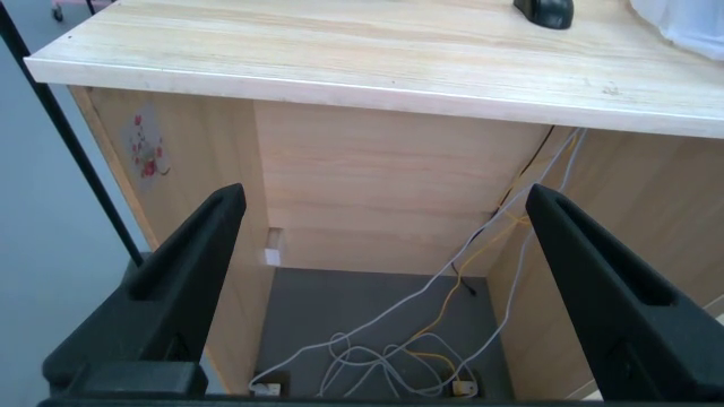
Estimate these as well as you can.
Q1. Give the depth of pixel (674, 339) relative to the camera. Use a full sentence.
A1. The camera sees pixel (674, 339) at a depth of 7.3 centimetres.

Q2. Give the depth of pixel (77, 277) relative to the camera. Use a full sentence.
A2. The camera sees pixel (77, 277) at a depth of 109.5 centimetres.

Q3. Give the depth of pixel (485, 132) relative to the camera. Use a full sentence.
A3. The camera sees pixel (485, 132) at a depth of 86.9 centimetres.

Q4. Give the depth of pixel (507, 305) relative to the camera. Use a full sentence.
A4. The camera sees pixel (507, 305) at a depth of 114.0 centimetres.

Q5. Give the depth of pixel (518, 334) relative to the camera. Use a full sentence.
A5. The camera sees pixel (518, 334) at a depth of 106.5 centimetres.

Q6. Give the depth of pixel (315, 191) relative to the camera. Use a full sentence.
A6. The camera sees pixel (315, 191) at a depth of 100.6 centimetres.

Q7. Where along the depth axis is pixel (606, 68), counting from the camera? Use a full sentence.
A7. The photo places pixel (606, 68) at a depth of 35.8 centimetres.

